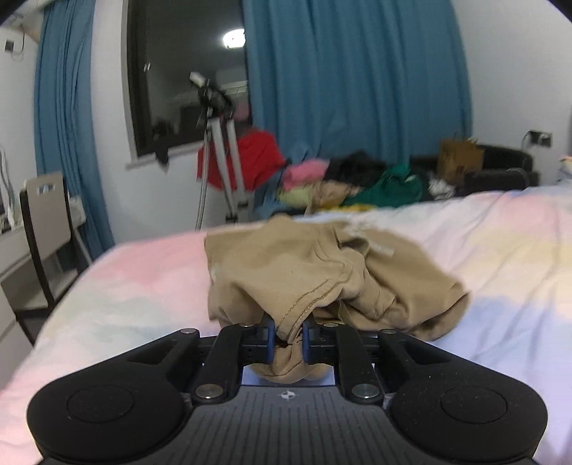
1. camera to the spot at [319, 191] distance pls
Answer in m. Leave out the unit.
1.19
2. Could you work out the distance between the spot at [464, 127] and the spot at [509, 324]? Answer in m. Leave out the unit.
2.01
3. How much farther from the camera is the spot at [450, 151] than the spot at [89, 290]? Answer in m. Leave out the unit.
1.03
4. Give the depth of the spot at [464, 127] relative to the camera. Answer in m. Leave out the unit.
1.56
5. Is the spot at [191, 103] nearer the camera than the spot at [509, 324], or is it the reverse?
spot at [509, 324]
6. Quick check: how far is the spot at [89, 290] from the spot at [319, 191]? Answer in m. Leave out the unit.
1.02
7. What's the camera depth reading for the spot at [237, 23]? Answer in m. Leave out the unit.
1.26
